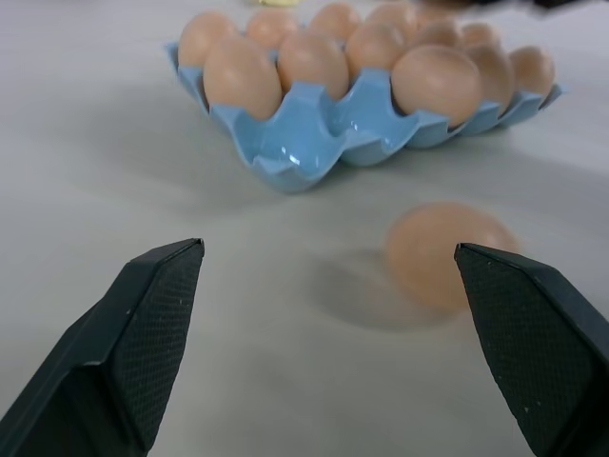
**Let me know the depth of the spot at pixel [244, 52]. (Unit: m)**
0.184 m.

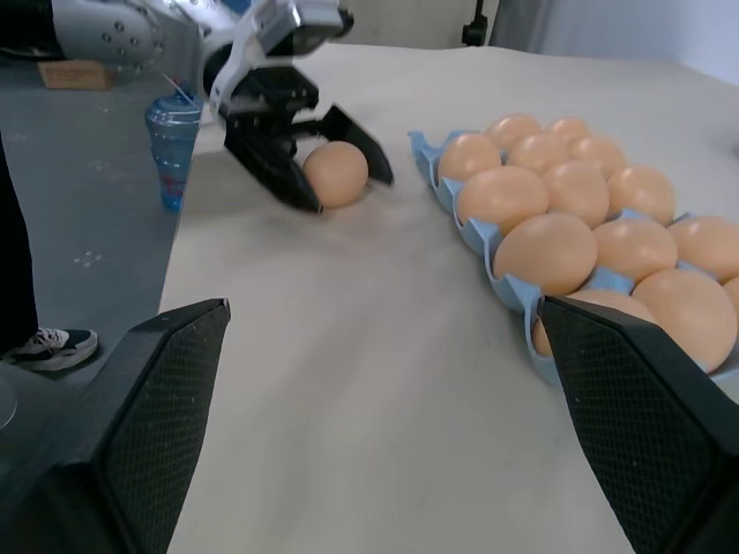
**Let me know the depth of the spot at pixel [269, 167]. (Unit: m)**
0.277 m.

